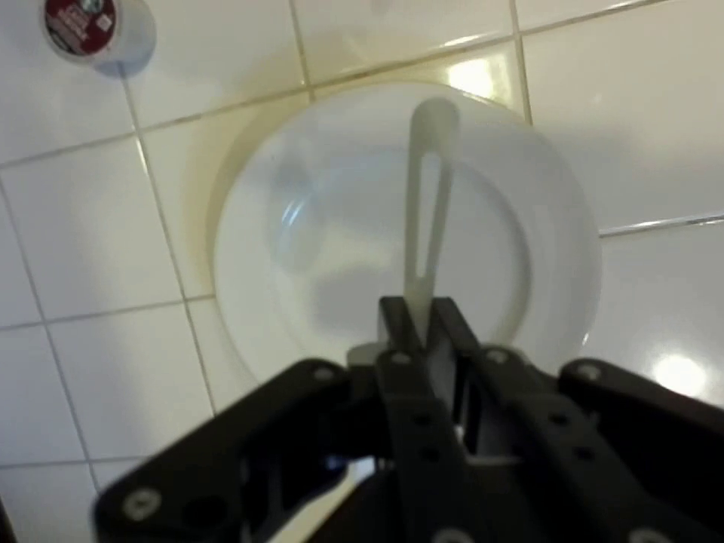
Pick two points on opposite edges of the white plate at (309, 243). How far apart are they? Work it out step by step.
Physical size ≈ 20.7 cm
Edges: (217, 235), (593, 222)
Size in pixels = √((593 − 217)² + (235 − 222)²) = 376 px
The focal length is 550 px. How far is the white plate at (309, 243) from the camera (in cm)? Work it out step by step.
Depth = focal length × physical size ÷ size in pixels = 550 × 20.7 ÷ 376 = 30.3 cm
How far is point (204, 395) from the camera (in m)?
0.379
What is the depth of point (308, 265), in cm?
33.1
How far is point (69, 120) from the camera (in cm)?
35.2
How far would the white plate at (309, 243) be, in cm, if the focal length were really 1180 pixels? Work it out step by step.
Depth = focal length × physical size ÷ size in pixels = 1180 × 20.7 ÷ 376 = 65.0 cm
